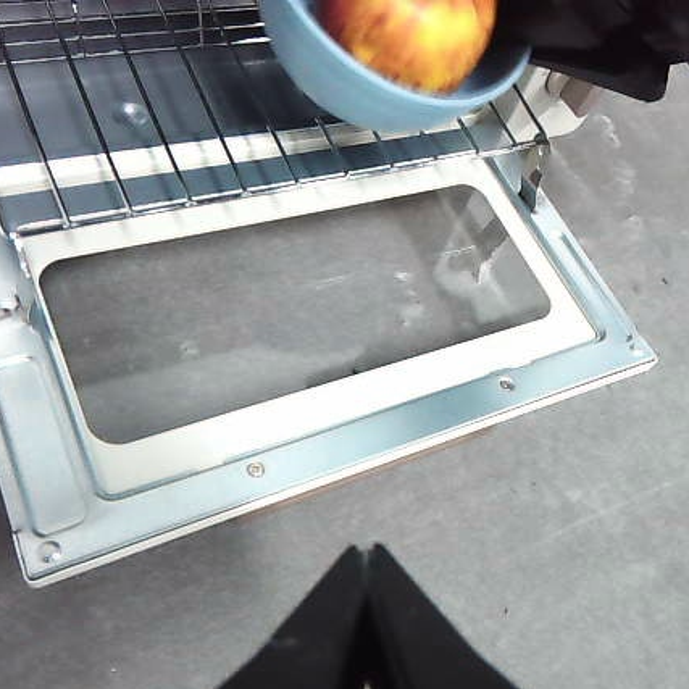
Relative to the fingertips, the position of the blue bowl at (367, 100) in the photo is higher.
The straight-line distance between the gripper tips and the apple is 219 millimeters.
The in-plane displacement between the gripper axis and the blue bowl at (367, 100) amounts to 1 millimeter to the left and 76 millimeters up.
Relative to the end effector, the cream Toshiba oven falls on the left.
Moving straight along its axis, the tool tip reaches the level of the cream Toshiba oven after 257 millimeters.
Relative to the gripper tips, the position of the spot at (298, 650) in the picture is lower.
